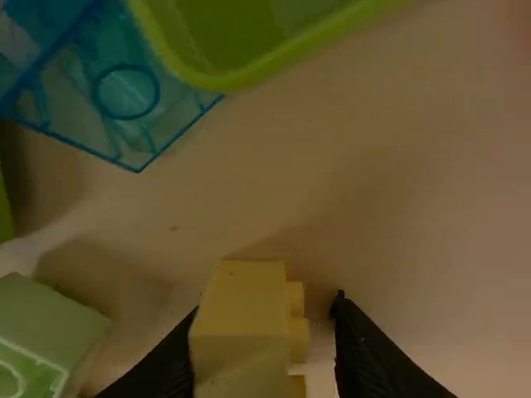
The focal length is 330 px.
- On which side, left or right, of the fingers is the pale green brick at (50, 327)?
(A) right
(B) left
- B
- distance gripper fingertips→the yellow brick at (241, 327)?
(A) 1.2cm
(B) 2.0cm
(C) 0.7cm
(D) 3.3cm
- D
